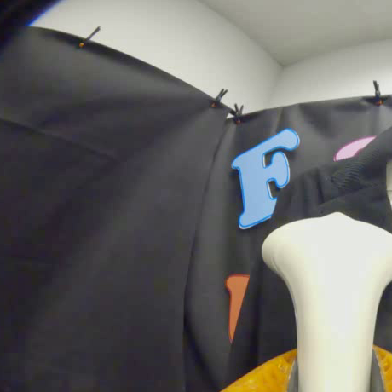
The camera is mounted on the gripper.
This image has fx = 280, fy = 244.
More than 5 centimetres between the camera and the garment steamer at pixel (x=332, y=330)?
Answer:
yes
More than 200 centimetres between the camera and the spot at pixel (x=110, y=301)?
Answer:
no
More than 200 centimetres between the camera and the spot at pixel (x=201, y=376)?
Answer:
no
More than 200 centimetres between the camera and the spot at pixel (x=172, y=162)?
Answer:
no
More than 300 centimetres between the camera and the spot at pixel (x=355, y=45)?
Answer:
no
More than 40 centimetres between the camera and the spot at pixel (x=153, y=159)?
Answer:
yes
